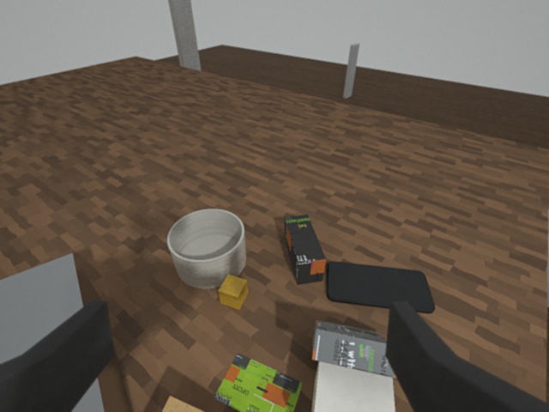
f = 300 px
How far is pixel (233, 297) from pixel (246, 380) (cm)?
10.0
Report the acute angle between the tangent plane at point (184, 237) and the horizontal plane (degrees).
89
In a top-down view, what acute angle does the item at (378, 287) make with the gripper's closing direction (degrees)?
8
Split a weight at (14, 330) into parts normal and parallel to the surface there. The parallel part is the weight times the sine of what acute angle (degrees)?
0
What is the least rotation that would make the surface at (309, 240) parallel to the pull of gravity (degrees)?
90
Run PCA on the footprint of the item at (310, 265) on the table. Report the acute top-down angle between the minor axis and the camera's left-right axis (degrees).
10
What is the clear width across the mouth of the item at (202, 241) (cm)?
10.8
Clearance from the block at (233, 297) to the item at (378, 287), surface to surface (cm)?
11.5
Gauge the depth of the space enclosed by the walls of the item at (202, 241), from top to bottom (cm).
5.6
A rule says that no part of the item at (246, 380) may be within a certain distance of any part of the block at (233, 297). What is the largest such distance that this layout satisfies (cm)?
6.1
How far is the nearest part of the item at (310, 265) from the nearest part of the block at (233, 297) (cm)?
7.4
